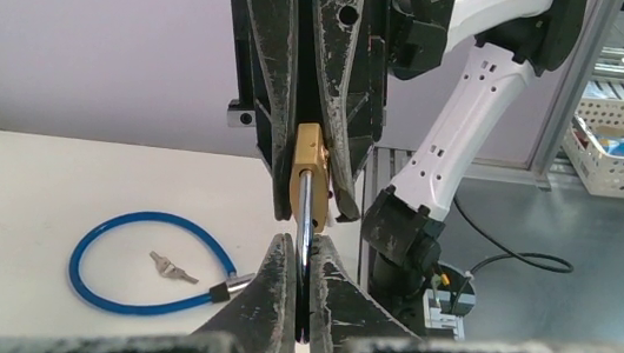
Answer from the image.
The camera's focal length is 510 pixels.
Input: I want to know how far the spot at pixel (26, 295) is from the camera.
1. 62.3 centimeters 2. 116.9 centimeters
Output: 1
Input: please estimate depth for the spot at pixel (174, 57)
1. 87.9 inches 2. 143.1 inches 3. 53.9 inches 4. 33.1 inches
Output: 4
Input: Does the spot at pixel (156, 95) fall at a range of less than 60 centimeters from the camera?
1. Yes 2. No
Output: 2
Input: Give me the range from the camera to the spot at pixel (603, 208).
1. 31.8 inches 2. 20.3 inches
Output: 1
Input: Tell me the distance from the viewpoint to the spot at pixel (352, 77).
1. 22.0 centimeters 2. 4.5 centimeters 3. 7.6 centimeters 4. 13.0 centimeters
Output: 1
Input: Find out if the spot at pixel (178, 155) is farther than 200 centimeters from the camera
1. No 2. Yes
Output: 1
